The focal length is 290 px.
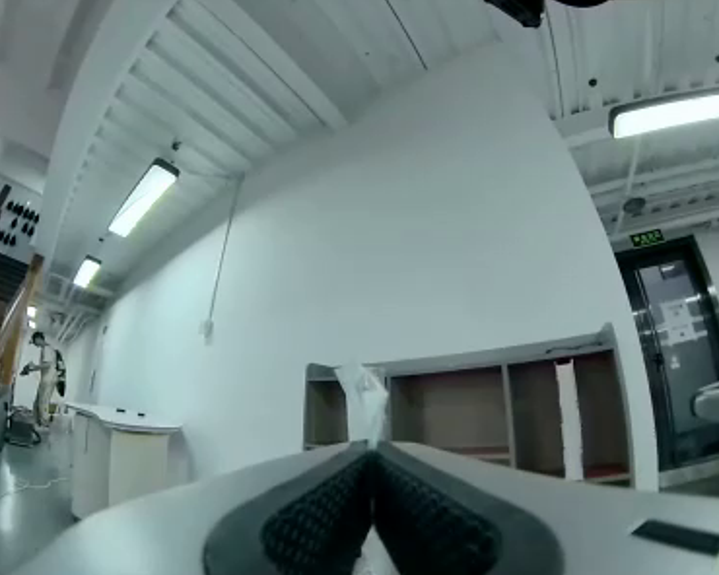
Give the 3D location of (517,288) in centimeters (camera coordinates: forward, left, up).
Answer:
(80.4, -47.0, -0.1)

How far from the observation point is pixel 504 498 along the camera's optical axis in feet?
0.209

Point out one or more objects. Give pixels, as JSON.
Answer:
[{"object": "packet", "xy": [366, 401]}]

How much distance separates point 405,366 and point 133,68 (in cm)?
229.1

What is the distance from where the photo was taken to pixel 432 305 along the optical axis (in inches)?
37.38

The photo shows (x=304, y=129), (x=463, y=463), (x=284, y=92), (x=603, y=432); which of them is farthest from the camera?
(x=304, y=129)

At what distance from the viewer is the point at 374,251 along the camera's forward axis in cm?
117.6

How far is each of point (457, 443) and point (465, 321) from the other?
363mm

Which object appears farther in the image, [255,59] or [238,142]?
[238,142]

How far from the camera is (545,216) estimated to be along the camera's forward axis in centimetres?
82.1

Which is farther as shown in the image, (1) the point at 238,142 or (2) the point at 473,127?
(1) the point at 238,142

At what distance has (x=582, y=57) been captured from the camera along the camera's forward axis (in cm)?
120.1

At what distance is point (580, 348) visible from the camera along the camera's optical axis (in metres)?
0.549

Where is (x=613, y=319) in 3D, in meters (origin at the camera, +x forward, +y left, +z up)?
(0.622, -0.666, -0.082)

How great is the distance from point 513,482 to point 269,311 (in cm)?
145.5

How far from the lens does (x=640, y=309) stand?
232.2 centimetres

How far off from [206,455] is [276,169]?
6.067 ft

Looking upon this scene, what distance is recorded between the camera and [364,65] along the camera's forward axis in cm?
143.8
